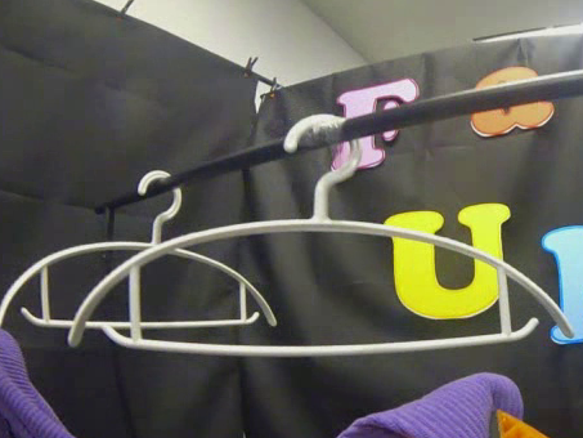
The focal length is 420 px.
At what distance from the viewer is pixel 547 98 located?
202mm

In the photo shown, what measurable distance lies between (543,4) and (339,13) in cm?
136.4

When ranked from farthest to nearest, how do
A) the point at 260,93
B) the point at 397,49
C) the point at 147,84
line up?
1. the point at 397,49
2. the point at 260,93
3. the point at 147,84

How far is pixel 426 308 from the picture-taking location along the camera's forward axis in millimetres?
864

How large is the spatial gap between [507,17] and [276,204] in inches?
82.65

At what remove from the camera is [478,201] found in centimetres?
94.8

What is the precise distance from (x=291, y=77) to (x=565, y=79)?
2504mm

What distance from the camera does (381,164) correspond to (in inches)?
45.64

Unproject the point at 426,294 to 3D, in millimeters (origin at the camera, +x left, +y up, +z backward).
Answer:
(-297, -195, -878)

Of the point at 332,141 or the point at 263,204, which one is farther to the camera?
the point at 263,204

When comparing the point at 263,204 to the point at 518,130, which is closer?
the point at 518,130

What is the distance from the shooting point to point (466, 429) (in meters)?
0.10

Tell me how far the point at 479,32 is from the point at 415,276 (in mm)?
2306

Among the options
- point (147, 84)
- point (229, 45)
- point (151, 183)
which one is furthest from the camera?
point (229, 45)

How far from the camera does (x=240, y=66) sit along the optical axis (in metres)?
1.51

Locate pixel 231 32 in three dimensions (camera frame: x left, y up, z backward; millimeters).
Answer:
(442, 1121, -2096)

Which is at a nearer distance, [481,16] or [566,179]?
[566,179]

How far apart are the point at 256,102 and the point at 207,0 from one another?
0.95 m

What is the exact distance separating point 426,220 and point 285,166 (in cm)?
52.5

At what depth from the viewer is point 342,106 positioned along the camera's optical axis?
1293 millimetres

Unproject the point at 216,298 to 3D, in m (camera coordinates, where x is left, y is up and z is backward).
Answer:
(0.232, -0.250, -1.184)

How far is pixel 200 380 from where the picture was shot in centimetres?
107.4

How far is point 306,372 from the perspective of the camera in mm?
1054
